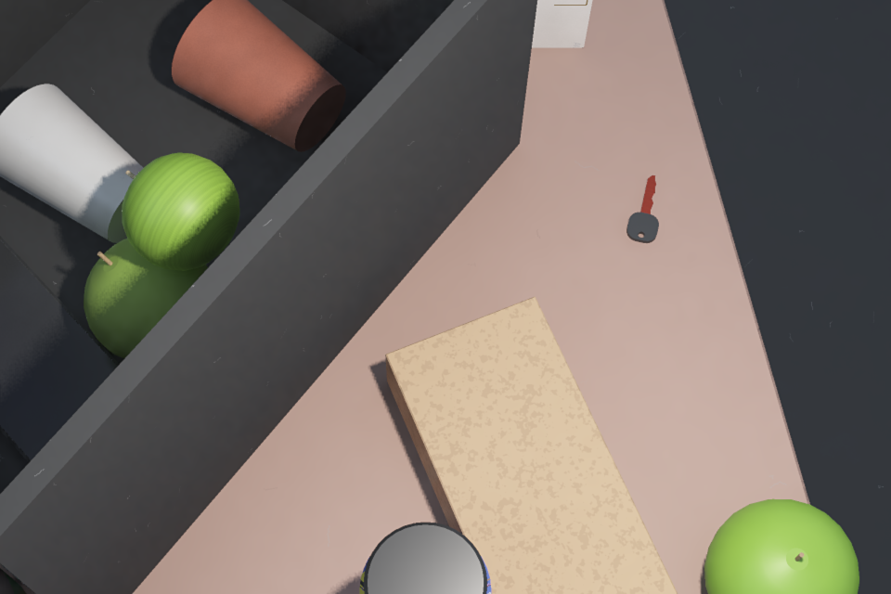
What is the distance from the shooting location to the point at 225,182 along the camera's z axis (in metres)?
0.822

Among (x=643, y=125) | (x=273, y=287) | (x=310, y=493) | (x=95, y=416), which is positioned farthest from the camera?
(x=643, y=125)

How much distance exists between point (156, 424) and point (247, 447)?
0.503ft

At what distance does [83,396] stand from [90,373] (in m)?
0.015

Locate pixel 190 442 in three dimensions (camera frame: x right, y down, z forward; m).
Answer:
(-0.131, 0.075, 0.777)

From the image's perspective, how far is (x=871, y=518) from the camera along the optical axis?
5.327 ft

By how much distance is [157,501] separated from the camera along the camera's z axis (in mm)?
789

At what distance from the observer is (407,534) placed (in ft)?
2.449

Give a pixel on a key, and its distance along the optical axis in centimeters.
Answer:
(644, 217), 94.3 centimeters

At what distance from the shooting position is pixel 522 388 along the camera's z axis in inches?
33.56

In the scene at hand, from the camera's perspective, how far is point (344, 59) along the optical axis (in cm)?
98.4

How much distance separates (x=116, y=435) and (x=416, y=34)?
345mm

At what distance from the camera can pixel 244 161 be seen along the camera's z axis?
37.58 inches

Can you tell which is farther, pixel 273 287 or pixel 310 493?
pixel 310 493

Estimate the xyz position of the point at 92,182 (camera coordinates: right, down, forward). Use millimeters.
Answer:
(-207, -67, 884)

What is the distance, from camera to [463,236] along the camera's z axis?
0.940m

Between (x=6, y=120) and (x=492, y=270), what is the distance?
30.4cm
